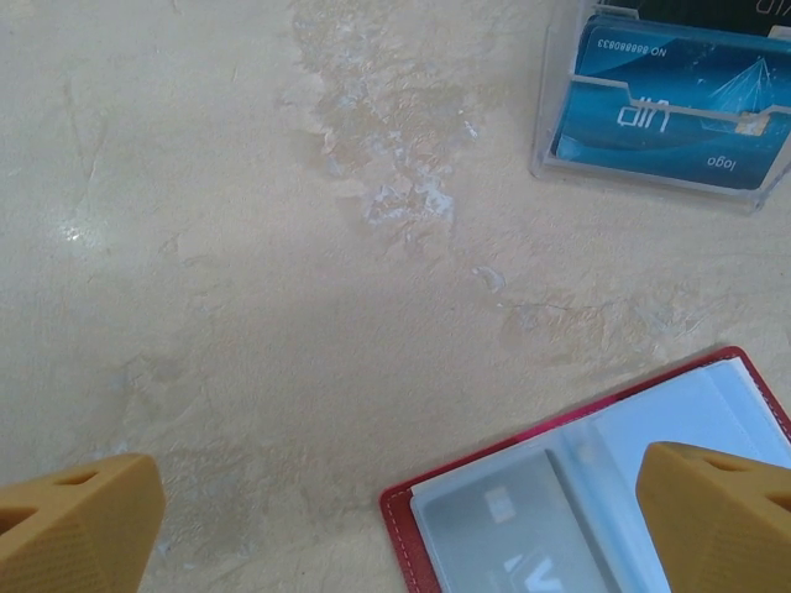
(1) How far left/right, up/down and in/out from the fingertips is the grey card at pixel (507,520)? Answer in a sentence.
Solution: The move is 4.1 centimetres right, 7.6 centimetres down and 4.9 centimetres forward.
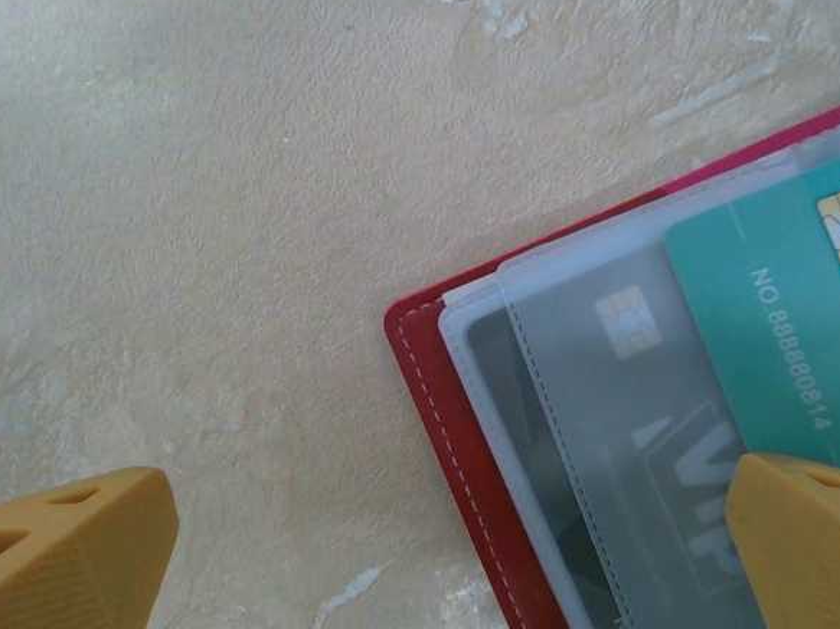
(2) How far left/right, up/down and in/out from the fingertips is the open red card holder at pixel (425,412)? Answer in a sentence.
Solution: The move is 0.4 centimetres left, 0.0 centimetres up and 1.8 centimetres forward.
